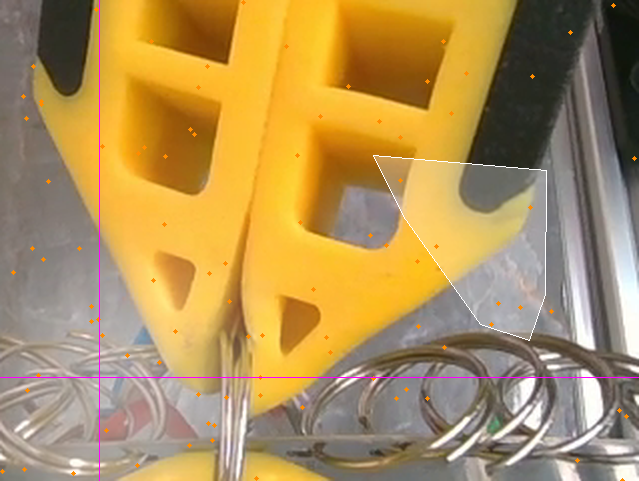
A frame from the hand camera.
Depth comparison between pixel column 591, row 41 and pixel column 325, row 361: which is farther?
I think pixel column 591, row 41.
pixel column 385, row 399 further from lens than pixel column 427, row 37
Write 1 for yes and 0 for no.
1
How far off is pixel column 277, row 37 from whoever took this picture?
Around 74 millimeters.
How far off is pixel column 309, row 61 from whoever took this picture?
I'd estimate 75 millimeters.
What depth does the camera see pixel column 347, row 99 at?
Close to 75 millimeters.
